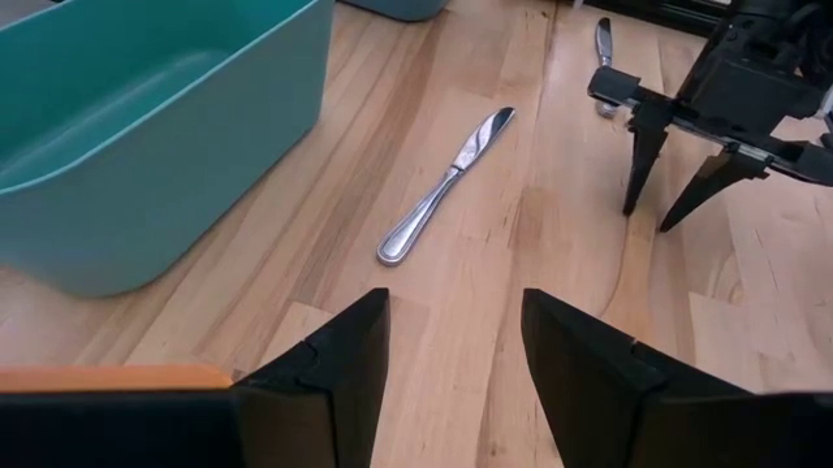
Measured only along the gripper's pointing direction, how far away from the fingertips is the teal bin near (186, 130)? No need to be exact.

118 mm

Measured only along the gripper's pointing direction, how far away from the fingertips is the silver knife near (397, 242)? No need to be exact.

184 mm

Measured only along the gripper's pointing direction, how far away from the fingertips is the blade near (487, 131)? No need to be exact.

296 mm

how far left-right is the blade near (487, 131) relative to the hand
No need to be exact.

right 50 mm

How far do I shift left or right to line up with the teal bin near (186, 130)? No need to be exact.

left 127 mm

You're trying to reach the silver knife near (397, 242). Move left or right?

left

